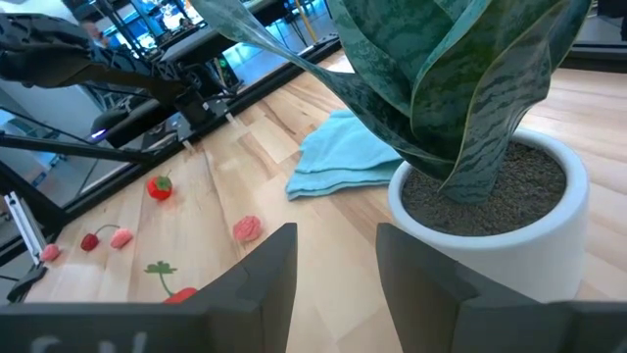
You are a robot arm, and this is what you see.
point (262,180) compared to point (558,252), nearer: Point (558,252)
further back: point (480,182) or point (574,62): Point (574,62)
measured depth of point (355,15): 0.135 m
